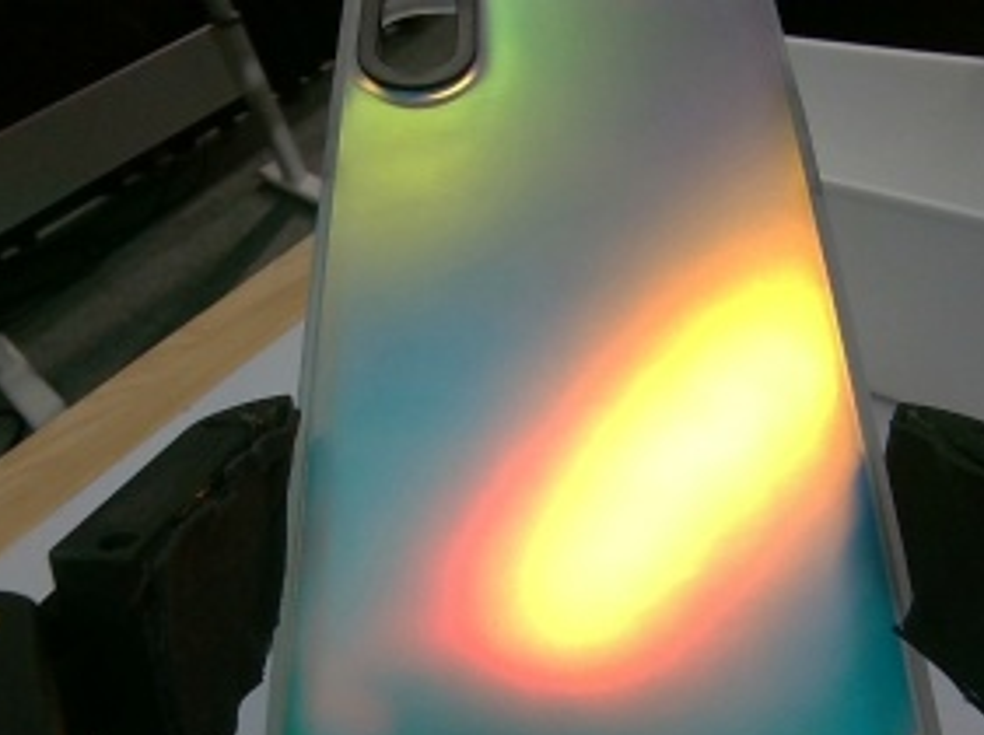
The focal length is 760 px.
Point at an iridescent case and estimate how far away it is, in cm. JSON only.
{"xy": [593, 656], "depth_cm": 8.1}
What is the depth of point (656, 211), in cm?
9.4
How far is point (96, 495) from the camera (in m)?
0.353
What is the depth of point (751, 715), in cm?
7.9
